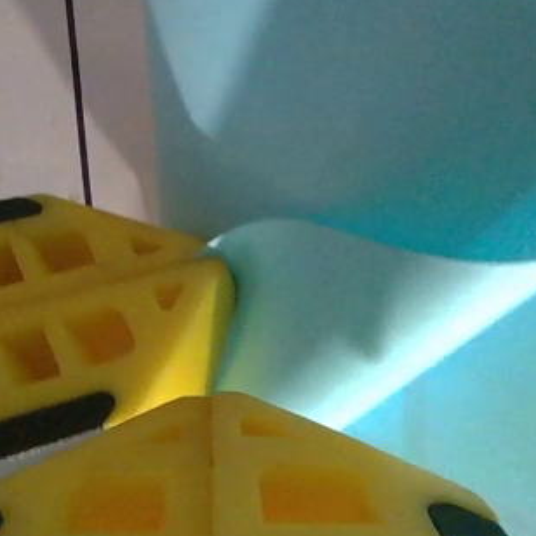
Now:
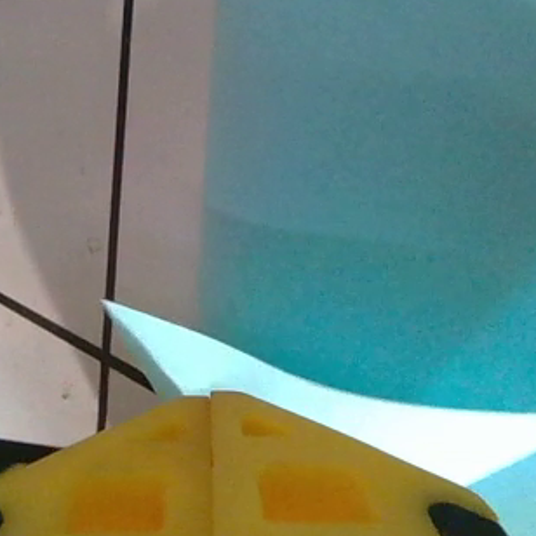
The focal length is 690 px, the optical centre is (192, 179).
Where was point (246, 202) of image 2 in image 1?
[185, 118]
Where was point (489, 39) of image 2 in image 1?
out of view
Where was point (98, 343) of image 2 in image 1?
hidden
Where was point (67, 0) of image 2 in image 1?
out of view
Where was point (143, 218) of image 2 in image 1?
[107, 156]
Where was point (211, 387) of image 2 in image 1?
moved
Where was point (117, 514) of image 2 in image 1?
on the gripper
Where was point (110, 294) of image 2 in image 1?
hidden
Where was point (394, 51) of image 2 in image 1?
out of view
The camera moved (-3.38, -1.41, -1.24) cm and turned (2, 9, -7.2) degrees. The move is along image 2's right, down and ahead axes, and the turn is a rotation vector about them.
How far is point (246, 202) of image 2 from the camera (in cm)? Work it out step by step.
In image 1: (185, 118)
Lens distortion: small
Without the rotation = (185, 118) rotated by (-2, -9, 7.2) degrees = (82, 134)
Disparity in x = 82 − 246 = -164 px
Pixels from centre = 82 − 192 = -110 px
Depth = (focal length × move right − pixels from centre × move ahead) / disparity = (690 × (-3.38) − (-110) × (-1.24)) / (-164) = (-2332.2 − 136.4) / (-164) = -2468.6 / (-164) = 15.1 cm
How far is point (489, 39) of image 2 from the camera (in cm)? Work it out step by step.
In image 1: out of view, so can't triangulate
Depth ≈ 11.2 cm
